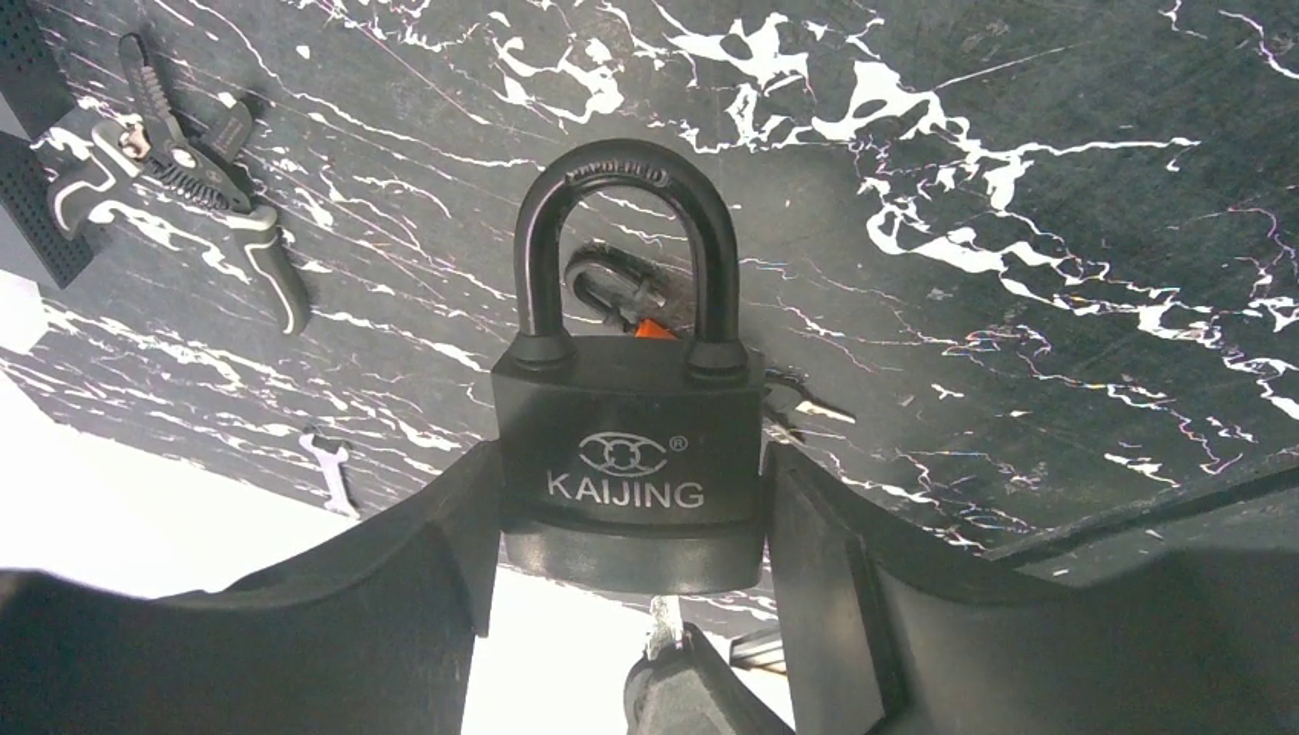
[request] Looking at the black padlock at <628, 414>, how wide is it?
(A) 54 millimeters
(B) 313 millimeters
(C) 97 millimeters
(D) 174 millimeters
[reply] A
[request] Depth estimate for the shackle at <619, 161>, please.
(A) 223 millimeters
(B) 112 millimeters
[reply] B
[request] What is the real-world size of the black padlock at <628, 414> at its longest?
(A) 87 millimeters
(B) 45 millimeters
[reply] A
